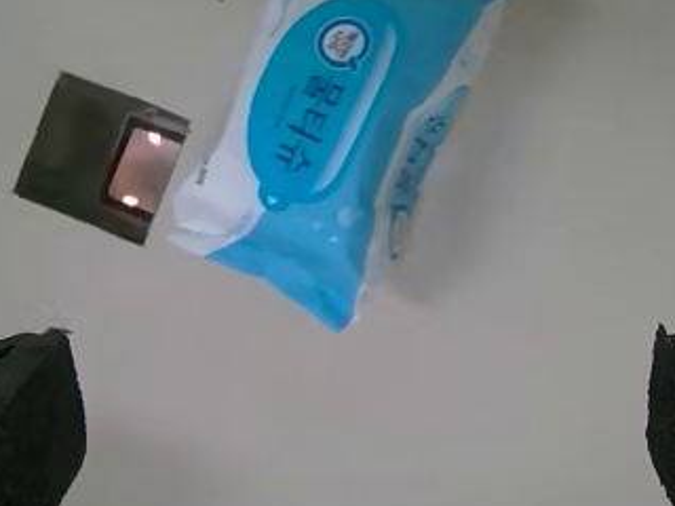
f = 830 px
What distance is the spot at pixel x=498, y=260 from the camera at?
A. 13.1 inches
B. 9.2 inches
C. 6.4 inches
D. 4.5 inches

A

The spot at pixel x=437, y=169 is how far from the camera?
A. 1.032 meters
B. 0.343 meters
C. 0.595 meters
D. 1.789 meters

B

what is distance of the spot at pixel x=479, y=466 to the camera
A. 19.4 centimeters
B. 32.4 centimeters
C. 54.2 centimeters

B

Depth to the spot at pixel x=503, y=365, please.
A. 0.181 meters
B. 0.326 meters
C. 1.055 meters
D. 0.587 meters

B

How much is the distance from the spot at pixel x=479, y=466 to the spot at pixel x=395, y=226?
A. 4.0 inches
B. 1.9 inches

A

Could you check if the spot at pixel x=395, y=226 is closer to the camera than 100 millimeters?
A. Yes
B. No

B

